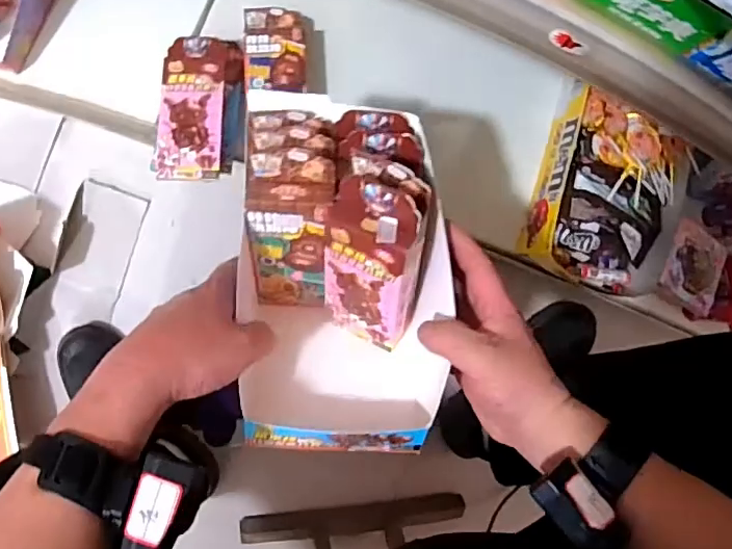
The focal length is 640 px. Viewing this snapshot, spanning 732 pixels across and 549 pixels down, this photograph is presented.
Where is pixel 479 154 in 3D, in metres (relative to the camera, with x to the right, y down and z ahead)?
(0.131, -0.138, 0.723)

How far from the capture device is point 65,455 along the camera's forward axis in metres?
0.31

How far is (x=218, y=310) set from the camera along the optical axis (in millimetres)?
406

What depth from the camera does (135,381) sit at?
34.0 centimetres

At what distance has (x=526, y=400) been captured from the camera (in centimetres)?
40.3

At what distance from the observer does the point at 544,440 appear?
0.40m

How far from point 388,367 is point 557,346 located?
0.44 meters

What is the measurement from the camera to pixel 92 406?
1.071 ft

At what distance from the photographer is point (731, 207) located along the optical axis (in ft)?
2.46

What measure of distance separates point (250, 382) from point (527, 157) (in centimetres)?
44.3

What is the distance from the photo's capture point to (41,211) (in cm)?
75.8

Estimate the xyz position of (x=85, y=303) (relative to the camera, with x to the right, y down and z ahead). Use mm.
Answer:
(-364, 35, 776)

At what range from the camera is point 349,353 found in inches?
19.62

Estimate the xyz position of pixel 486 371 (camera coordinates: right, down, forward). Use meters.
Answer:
(0.079, 0.062, 0.408)
